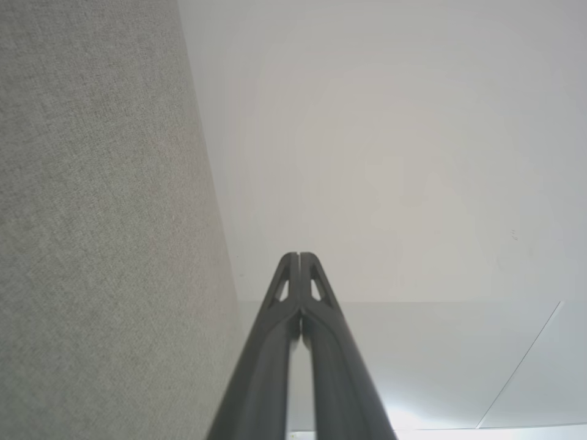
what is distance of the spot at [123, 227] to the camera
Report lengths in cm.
approximately 20.5 cm
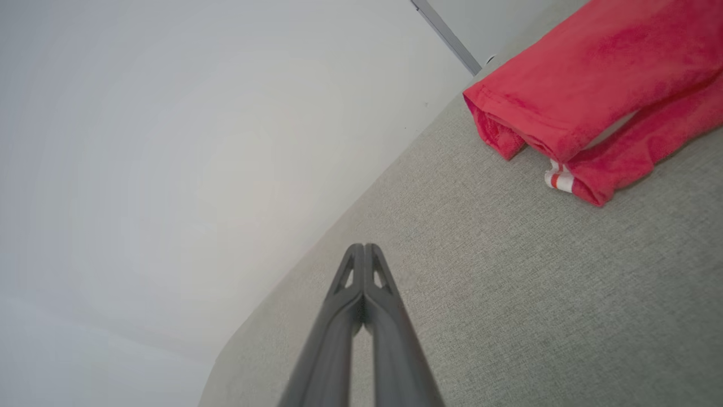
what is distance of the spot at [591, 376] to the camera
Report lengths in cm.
approximately 12.9 cm
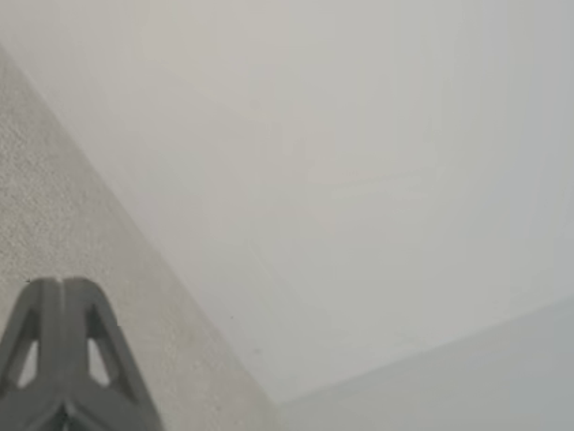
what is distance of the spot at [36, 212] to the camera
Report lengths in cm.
approximately 31.3 cm
